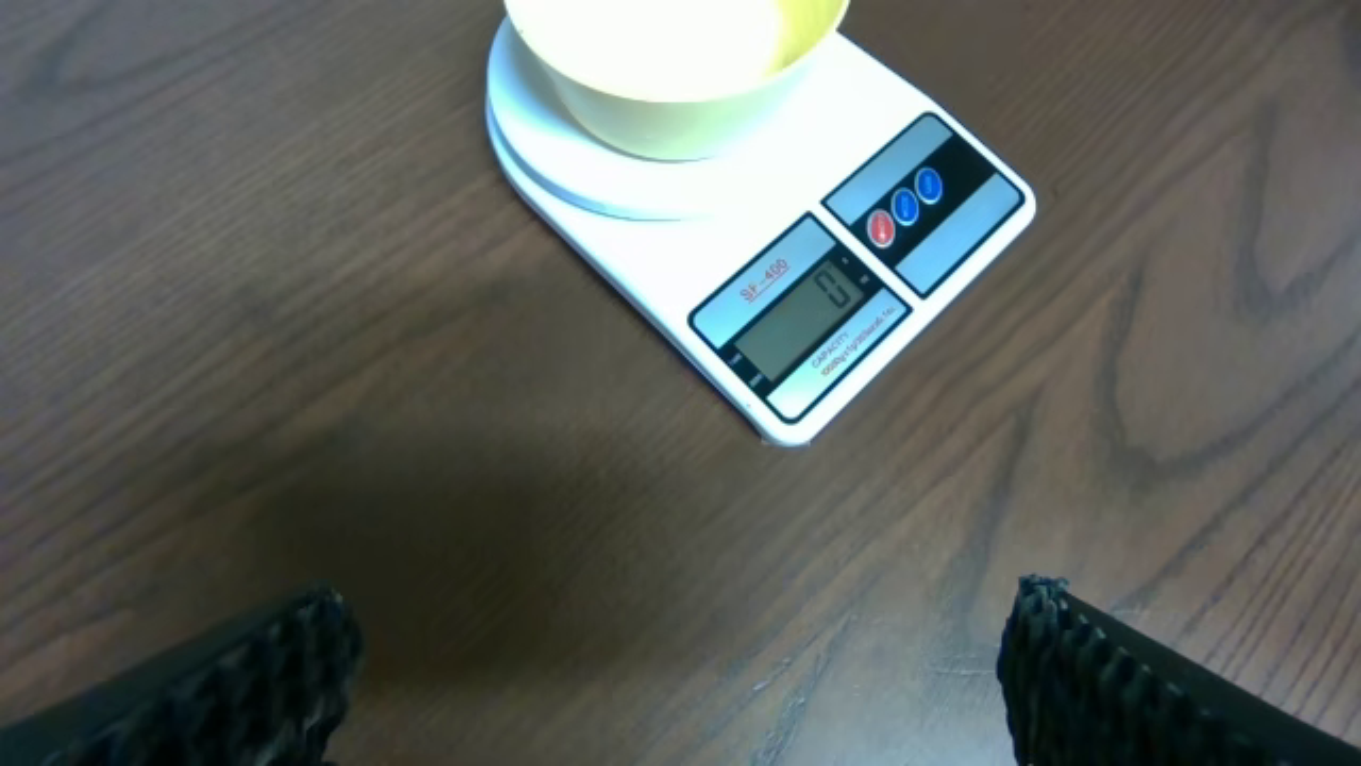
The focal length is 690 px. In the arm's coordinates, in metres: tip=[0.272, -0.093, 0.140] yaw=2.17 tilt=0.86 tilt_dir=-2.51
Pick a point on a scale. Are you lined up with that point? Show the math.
Scale: at (792, 247)
Spot straight below the gripper: (697, 659)
Gap right in the picture ≈ 0.036 m
Gap up in the picture ≈ 0.145 m
Picture right, in the arm's axes = (cos(yaw), sin(yaw)) = (cos(2.17), sin(2.17)) = (-0.564, 0.826)
Picture up, in the arm's axes = (-sin(yaw), cos(yaw)) = (-0.826, -0.564)
Move = gap right × picture right + gap up × picture up = 0.036 × (-0.564, 0.826) + 0.145 × (-0.826, -0.564) = (-0.140, -0.052) m
Target = tip + move = (0.272, -0.093) + (-0.140, -0.052) = (0.132, -0.145) m
Length of the move = √((-0.140)² + (-0.052)²) = 0.149 m
Lined up (within 0.02 m)? 0.149 ≥ 0.02, so no
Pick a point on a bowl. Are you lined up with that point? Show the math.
Bowl: at (673, 71)
Spot straight below the gripper: (697, 659)
Gap right in the picture ≈ -0.009 m
Gap up in the picture ≈ 0.205 m
Picture right, in the arm's axes = (cos(yaw), sin(yaw)) = (cos(2.17), sin(2.17)) = (-0.564, 0.826)
Picture up, in the arm's axes = (-sin(yaw), cos(yaw)) = (-0.826, -0.564)
Move = gap right × picture right + gap up × picture up = -0.009 × (-0.564, 0.826) + 0.205 × (-0.826, -0.564) = (-0.164, -0.123) m
Target = tip + move = (0.272, -0.093) + (-0.164, -0.123) = (0.108, -0.216) m
Length of the move = √((-0.164)² + (-0.123)²) = 0.205 m
Lined up (within 0.02 m)? 0.205 ≥ 0.02, so no
